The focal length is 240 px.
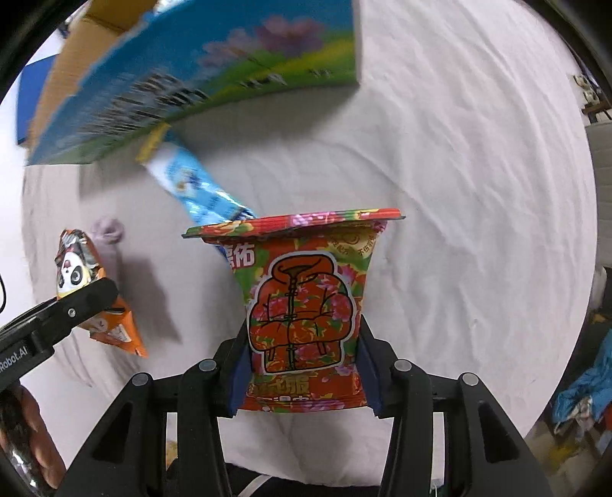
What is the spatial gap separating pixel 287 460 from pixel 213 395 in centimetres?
17.4

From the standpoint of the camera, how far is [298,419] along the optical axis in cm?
14.8

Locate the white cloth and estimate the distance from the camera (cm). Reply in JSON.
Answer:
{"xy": [477, 190], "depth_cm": 10.4}

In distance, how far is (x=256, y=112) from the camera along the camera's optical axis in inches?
4.92

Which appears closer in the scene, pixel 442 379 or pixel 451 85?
pixel 442 379

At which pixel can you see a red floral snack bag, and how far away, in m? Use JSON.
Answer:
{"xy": [301, 301], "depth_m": 0.090}

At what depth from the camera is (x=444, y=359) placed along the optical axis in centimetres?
12.1

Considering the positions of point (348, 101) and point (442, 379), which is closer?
point (442, 379)

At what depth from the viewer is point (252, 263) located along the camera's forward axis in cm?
8.8

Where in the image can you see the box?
(183,84)

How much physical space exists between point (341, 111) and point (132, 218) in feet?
0.581

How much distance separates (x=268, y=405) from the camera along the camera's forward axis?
3.62 inches

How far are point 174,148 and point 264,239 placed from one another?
0.389 ft

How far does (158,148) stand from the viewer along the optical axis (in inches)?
5.47

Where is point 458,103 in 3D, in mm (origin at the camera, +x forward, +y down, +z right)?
(97, -96, 96)

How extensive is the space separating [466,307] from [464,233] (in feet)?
0.146

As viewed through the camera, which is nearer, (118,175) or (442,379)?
(442,379)

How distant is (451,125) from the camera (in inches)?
4.00

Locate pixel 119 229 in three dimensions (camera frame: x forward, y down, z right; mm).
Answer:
(160, -25, -162)

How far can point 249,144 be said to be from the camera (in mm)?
129
